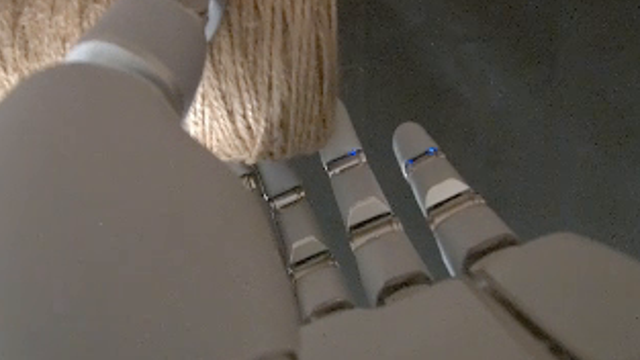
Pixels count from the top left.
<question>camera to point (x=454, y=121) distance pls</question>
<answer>46.2 cm.</answer>
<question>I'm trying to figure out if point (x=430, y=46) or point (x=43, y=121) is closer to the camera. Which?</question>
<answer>Point (x=43, y=121).</answer>
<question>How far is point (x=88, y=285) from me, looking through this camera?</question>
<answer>4.1 cm.</answer>
